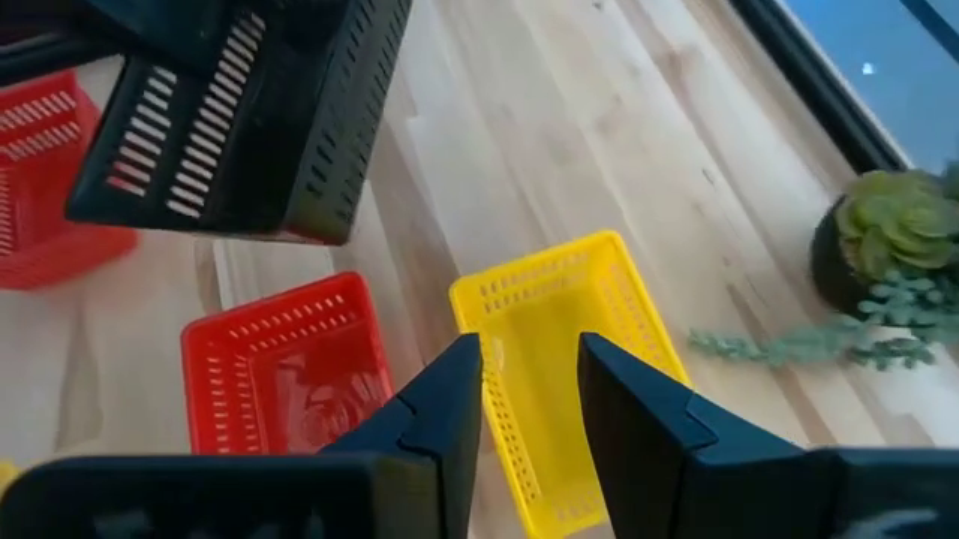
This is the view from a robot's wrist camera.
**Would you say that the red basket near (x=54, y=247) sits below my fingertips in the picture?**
no

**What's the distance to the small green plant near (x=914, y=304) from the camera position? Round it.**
around 28 cm

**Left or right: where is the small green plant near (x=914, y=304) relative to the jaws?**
right

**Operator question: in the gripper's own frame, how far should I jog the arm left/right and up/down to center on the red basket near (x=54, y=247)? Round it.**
left by 34 cm; down by 6 cm

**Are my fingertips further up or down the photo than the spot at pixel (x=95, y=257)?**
down

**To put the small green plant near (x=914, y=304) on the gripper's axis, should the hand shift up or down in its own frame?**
down

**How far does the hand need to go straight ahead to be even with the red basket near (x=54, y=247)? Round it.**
around 25 cm

